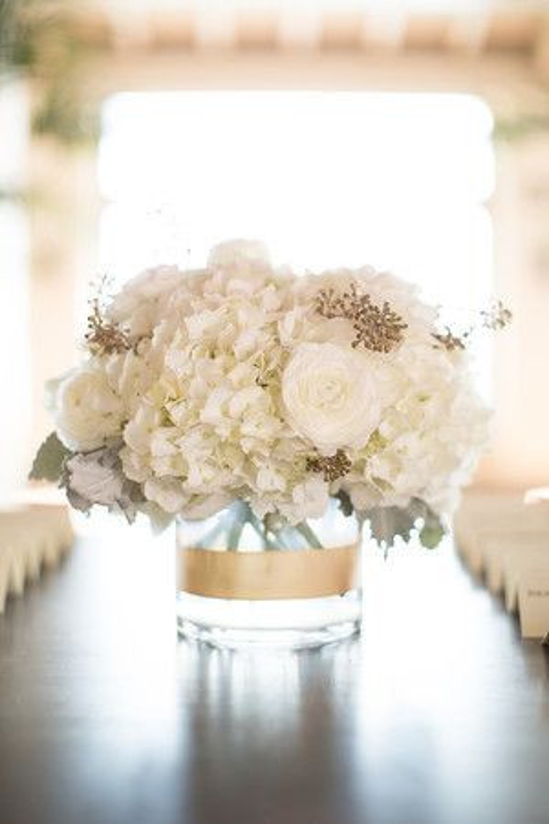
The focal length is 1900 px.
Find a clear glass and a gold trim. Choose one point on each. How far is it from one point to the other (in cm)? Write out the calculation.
Clear glass: at (277, 608), depth ≈ 126.3 cm
Gold trim: at (268, 574), depth ≈ 125.8 cm
Gap in the image plane ≈ 2.4 cm
Depth gap = 126.3 - 125.8 = 0.5 cm
Total distance = √(gap in the image plane² + depth gap²) = √(2.4² + 0.5²) = 2.5 cm
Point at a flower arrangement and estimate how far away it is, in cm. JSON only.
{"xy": [268, 400], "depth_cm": 120.1}
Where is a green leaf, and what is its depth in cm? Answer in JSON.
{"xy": [50, 460], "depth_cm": 134.9}
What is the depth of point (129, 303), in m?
1.285
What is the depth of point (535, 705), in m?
1.110
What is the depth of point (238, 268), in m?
1.275
